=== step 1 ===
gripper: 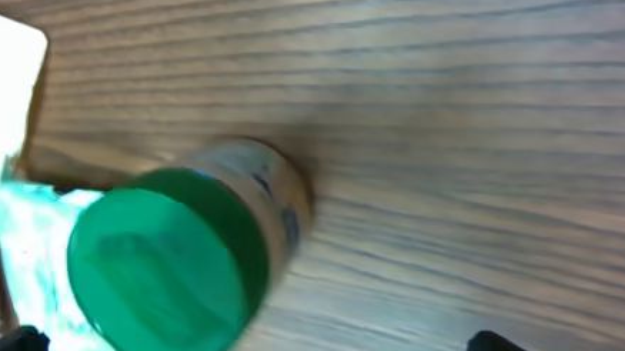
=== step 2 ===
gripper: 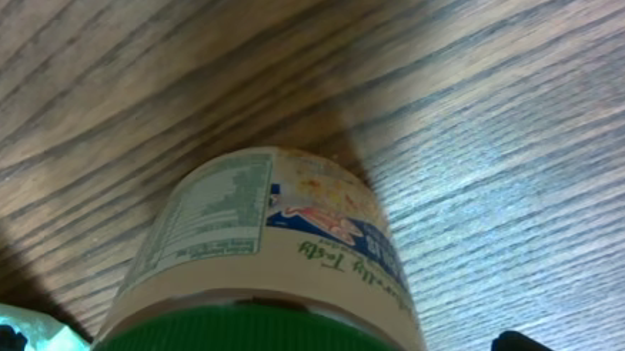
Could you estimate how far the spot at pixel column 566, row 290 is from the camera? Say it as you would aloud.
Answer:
one hundred forty-eight millimetres
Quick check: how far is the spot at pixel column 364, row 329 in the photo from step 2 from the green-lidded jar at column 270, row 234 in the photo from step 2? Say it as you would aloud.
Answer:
twenty-two millimetres
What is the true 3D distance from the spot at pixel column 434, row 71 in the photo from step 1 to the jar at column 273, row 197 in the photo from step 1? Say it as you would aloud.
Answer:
eighty-one millimetres
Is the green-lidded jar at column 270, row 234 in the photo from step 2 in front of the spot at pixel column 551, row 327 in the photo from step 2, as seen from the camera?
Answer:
yes
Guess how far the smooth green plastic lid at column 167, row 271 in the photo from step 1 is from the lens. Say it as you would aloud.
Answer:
one hundred thirty-eight millimetres
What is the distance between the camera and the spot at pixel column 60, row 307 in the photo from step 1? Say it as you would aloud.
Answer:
two hundred thirty-one millimetres
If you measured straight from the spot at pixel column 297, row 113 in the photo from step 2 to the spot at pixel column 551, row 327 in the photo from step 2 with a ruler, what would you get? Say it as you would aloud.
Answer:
one hundred nine millimetres
